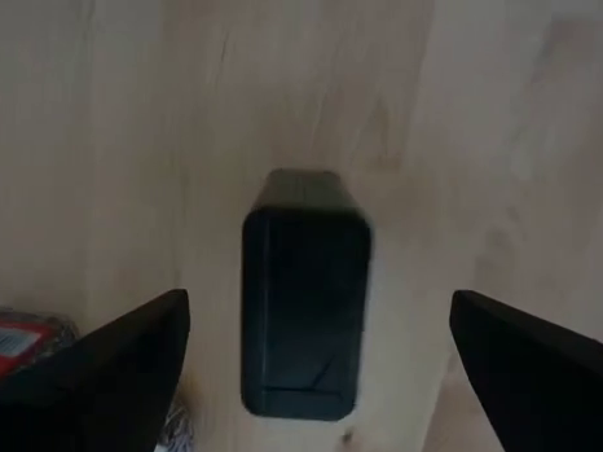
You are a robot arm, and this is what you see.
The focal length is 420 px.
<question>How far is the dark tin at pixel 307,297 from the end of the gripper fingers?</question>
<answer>1.1 centimeters.</answer>
